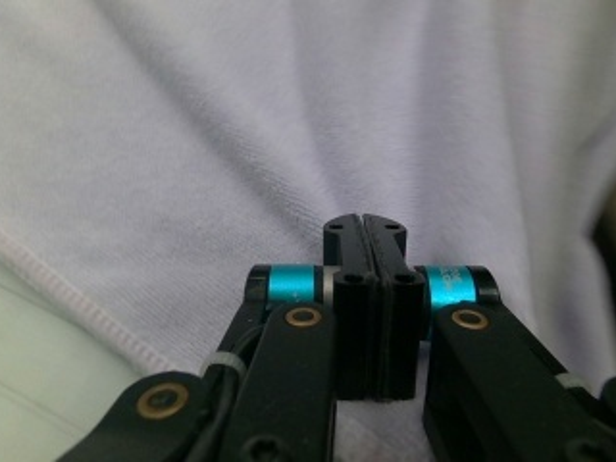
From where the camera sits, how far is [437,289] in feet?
0.267

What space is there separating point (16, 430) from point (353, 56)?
158 mm

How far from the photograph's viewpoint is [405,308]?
0.077 m

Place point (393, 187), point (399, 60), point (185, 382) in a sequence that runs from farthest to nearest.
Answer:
1. point (399, 60)
2. point (393, 187)
3. point (185, 382)

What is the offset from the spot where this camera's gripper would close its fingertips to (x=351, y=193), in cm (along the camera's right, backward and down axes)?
(0.0, -1.2, -1.9)

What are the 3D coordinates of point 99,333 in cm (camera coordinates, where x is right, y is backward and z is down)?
(-5.2, -10.5, 2.6)

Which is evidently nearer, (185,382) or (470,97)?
(185,382)

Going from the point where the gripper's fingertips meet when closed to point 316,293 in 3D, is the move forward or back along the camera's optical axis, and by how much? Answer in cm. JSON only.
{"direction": "back", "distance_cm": 3.0}

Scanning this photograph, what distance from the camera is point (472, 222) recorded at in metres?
0.114

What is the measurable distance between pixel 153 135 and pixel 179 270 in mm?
54

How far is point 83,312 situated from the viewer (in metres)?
0.112

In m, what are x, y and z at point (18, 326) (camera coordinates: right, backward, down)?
(-0.080, -0.117, 0.026)

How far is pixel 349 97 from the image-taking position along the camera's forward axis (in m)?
0.151

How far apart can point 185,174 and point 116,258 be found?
3.4 centimetres

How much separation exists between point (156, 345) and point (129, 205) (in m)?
0.044

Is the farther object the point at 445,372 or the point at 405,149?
the point at 405,149

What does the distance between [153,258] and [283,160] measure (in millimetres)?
47

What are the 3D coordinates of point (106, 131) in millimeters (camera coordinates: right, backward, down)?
(-65, -136, -32)

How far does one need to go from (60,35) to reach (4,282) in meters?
0.097

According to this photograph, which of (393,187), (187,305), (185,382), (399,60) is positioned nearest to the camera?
(185,382)

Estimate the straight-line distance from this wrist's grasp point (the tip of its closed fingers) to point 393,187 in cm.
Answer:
2.9

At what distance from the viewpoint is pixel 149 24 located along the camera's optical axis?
15.6cm

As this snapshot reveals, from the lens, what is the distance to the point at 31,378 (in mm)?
111

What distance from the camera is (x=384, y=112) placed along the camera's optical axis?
14.8 cm

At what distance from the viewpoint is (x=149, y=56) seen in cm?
15.4

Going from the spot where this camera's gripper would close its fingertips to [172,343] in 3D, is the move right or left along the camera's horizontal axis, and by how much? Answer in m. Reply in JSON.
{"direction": "left", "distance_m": 0.043}

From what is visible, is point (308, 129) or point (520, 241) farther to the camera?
point (308, 129)
